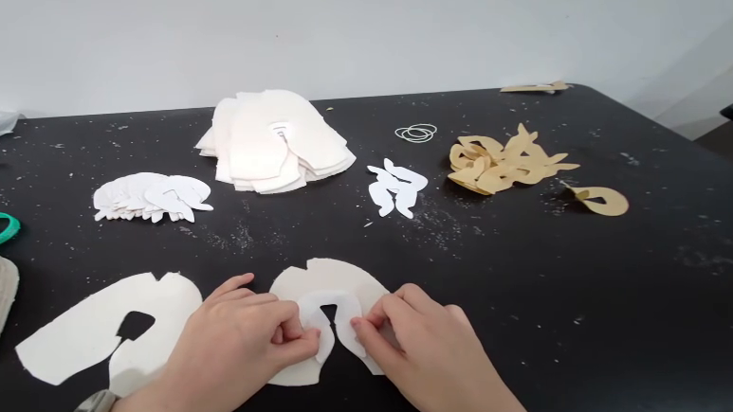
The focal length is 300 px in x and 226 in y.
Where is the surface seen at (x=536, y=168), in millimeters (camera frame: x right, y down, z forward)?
(208, -60, 478)

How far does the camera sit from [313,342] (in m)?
0.212

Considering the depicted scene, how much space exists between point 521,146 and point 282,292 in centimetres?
43.2

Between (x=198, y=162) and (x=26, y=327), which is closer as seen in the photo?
(x=26, y=327)

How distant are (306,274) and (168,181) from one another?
222 millimetres

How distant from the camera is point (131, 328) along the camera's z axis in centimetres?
19.3

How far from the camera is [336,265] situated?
0.955 feet

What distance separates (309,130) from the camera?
0.368 m

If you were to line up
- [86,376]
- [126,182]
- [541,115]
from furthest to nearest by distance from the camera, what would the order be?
[541,115], [126,182], [86,376]

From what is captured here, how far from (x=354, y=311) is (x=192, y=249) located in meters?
0.179

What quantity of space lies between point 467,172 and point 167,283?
0.403m

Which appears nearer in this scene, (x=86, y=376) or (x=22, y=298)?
(x=86, y=376)

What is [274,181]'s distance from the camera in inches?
13.67

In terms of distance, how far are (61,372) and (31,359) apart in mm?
30

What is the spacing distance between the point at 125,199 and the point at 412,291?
320 mm

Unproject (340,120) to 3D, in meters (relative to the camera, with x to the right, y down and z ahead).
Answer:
(-0.047, -0.181, 0.509)

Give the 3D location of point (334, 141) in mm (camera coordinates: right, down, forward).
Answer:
(-44, -109, 397)

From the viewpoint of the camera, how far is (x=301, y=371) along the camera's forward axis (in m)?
0.206

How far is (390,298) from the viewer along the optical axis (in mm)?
249

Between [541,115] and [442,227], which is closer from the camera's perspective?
[442,227]

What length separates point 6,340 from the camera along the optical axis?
6.17 inches

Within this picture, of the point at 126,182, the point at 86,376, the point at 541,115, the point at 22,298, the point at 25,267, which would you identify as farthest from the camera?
the point at 541,115

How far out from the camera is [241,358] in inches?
6.29
